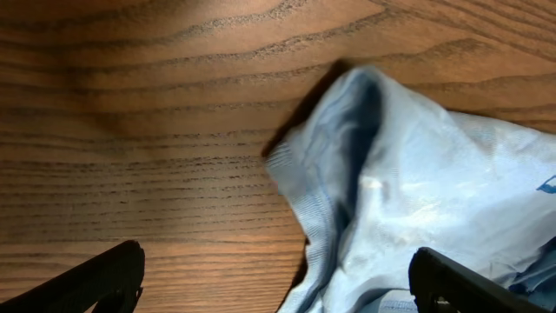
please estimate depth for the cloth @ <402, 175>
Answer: 14.3 cm
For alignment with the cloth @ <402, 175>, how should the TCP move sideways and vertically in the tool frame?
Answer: 6.4 cm right, then 0.1 cm up
